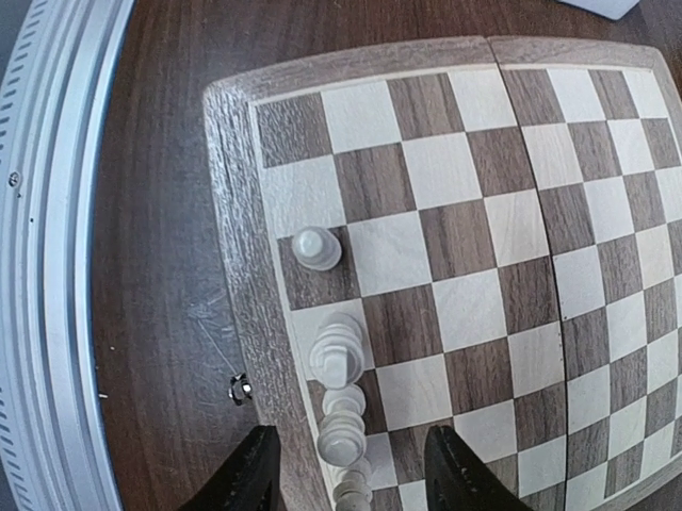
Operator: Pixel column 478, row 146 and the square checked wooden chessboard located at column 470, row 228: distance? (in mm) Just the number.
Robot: 37
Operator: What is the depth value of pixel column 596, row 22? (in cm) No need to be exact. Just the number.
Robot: 18
